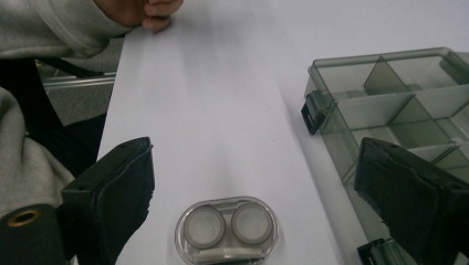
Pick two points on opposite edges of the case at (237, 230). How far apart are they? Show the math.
Real span ≈ 6.5 cm
Opposite edges: (175, 230), (278, 230)
Apparent span = 278 - 175 = 103 px
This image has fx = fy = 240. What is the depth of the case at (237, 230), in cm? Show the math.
Depth = focal length * real span / apparent span = 240 * 6.5 / 103 = 15.1 cm
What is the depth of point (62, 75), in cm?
122.7
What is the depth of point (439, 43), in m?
0.292
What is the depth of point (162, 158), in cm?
19.9
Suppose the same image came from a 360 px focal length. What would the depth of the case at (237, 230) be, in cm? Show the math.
Depth = focal length * real span / apparent span = 360 * 6.5 / 103 = 22.7 cm
